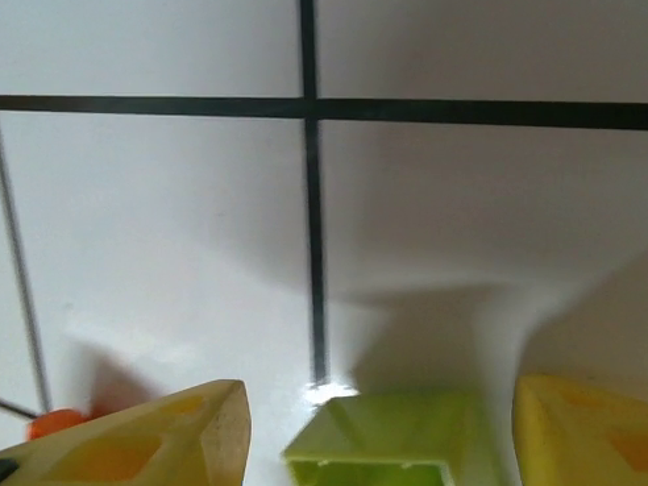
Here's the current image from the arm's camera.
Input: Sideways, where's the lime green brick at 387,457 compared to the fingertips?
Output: 0.1 centimetres right.
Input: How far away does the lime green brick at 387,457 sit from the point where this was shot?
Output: 7.5 centimetres.
